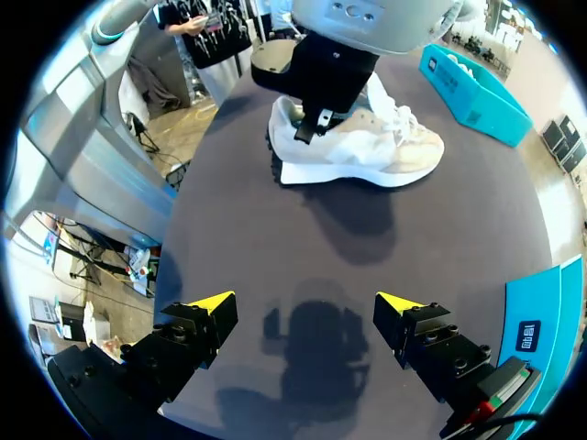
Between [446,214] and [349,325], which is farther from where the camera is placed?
[446,214]

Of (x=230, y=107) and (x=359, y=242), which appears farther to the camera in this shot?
(x=230, y=107)

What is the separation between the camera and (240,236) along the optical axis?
0.908ft

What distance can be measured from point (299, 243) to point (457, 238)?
0.257 m

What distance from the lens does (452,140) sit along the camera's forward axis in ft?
1.038

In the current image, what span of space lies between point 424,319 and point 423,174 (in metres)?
0.265

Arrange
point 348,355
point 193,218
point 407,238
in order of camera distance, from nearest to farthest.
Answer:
point 348,355 < point 407,238 < point 193,218

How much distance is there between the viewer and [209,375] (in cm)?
20.1

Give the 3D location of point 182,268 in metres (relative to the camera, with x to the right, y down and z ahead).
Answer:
(-0.203, 0.070, 0.265)

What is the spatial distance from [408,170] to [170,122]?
8.918 feet

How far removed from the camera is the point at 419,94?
0.383 meters

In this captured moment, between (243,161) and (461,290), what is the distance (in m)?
0.434

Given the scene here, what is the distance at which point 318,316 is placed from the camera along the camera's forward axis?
229 mm

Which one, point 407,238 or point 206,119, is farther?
point 206,119

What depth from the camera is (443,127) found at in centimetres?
33.2

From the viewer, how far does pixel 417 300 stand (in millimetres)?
221

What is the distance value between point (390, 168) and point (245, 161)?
0.248m

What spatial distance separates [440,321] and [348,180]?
260 mm

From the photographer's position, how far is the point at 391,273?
239 millimetres

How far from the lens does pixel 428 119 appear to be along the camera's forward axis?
342 millimetres

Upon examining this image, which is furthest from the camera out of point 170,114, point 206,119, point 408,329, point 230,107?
point 170,114

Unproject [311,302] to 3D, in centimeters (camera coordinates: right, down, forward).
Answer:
(0.6, 10.1, 23.6)

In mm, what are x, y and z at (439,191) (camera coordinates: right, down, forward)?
(234, -60, 276)
